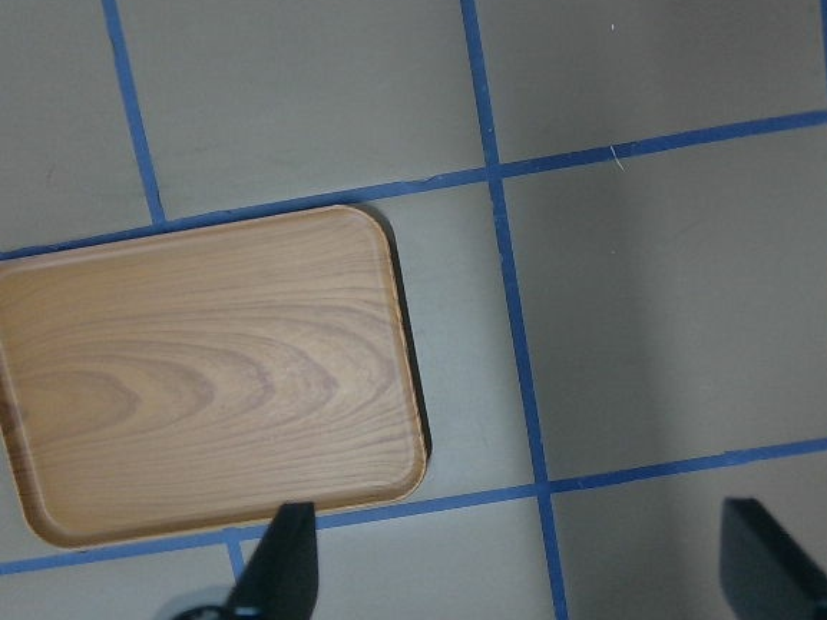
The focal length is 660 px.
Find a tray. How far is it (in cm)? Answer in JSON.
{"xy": [198, 377], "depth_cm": 48.9}
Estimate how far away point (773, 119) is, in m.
0.461
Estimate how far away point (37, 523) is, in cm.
50.2
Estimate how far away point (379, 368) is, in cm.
48.6
